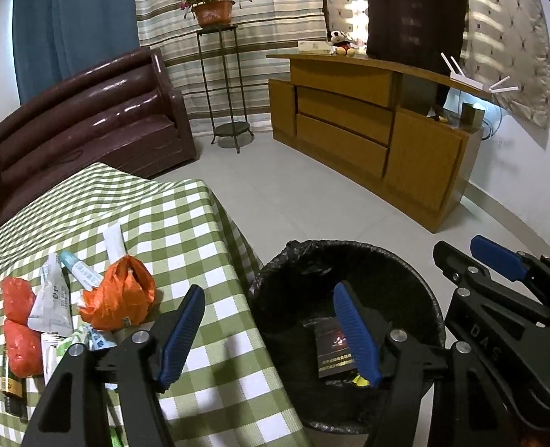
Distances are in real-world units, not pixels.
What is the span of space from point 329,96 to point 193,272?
4.042 ft

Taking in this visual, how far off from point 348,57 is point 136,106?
1.588 meters

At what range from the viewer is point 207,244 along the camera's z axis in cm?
19.2

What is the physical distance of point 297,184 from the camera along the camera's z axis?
4.360ft

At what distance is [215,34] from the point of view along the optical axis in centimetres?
139.0

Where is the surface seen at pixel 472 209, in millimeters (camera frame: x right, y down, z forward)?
(1173, -91, 1070)

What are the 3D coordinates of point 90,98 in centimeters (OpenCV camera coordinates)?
(-149.2, -104.0, 132.7)

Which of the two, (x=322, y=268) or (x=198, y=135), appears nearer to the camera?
(x=322, y=268)

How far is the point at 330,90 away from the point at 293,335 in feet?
3.804

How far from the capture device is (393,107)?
85.2 cm

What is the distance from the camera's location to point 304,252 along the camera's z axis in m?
0.285

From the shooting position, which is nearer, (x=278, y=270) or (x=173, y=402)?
(x=173, y=402)

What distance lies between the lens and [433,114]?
0.752 meters

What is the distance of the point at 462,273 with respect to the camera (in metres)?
0.093

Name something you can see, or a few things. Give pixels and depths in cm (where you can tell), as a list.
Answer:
- bench (171,216): 22.2 cm
- orange bag (116,298): 11.6 cm
- packets (52,302)

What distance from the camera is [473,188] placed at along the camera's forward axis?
1.089 m

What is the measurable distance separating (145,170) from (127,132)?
1.110ft

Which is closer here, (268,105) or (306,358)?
(306,358)
